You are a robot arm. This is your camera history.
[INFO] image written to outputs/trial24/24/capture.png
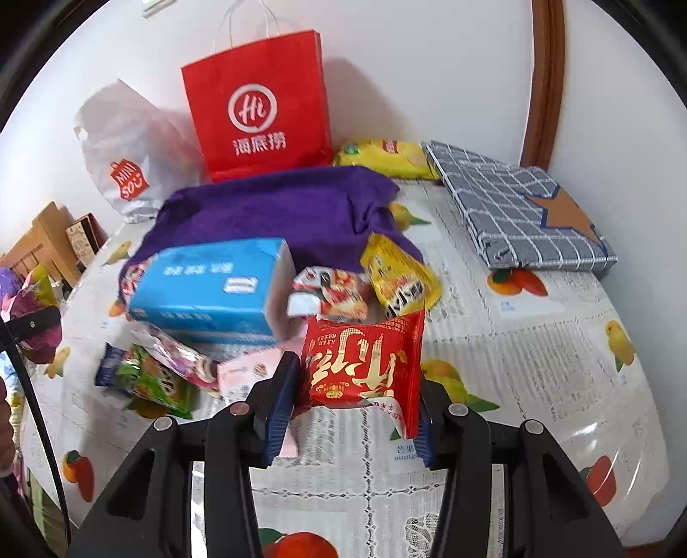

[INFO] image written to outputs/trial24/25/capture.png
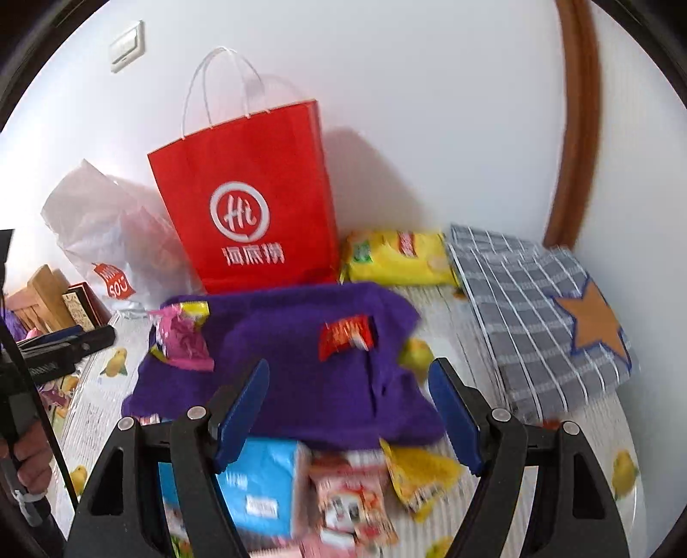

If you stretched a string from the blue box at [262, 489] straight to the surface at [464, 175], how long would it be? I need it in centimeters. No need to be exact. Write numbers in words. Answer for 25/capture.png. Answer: Fifty centimetres
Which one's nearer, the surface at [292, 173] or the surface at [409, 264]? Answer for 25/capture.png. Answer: The surface at [292, 173]
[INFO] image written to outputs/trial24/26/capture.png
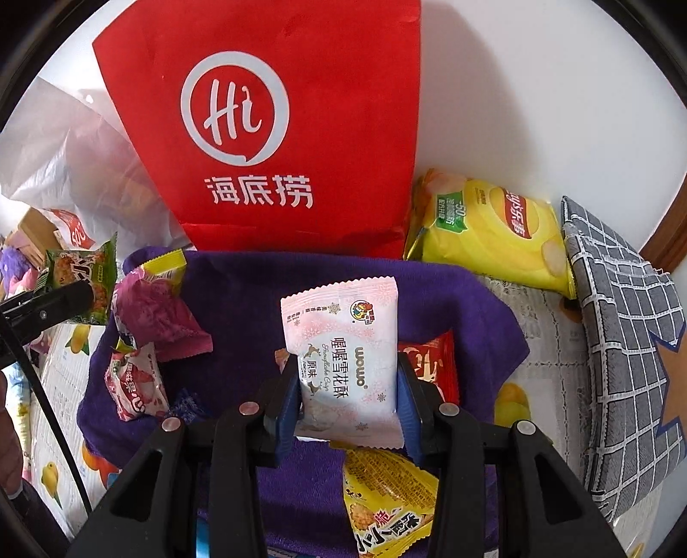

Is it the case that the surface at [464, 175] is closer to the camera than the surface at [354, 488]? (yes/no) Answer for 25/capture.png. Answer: No
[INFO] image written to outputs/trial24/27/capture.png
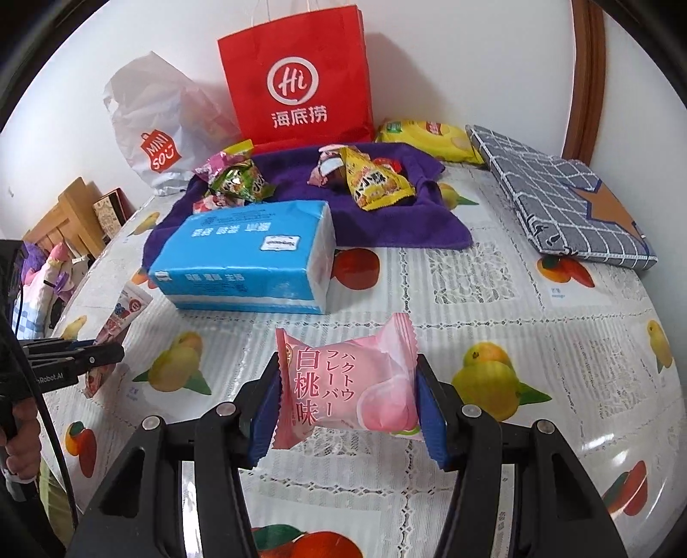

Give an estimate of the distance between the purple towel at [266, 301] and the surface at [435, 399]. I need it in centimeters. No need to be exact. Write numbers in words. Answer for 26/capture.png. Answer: Eighteen centimetres
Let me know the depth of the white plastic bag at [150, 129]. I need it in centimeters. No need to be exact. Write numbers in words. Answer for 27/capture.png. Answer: Thirty-one centimetres
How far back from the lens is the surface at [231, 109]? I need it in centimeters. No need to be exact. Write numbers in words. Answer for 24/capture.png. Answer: Thirty-two centimetres
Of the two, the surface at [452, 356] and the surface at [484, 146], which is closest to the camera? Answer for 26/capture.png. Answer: The surface at [452, 356]
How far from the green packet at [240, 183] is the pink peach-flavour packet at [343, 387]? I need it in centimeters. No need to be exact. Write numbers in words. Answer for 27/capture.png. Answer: Thirty centimetres
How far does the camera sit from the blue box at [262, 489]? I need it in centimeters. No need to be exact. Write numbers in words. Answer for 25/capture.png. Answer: Sixteen centimetres
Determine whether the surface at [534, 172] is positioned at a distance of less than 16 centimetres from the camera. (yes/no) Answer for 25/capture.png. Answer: No
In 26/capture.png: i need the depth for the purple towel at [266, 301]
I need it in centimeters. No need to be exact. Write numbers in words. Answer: Twenty-two centimetres
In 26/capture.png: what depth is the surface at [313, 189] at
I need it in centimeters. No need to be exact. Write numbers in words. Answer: Sixteen centimetres
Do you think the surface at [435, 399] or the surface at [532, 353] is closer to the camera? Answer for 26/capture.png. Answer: The surface at [435, 399]
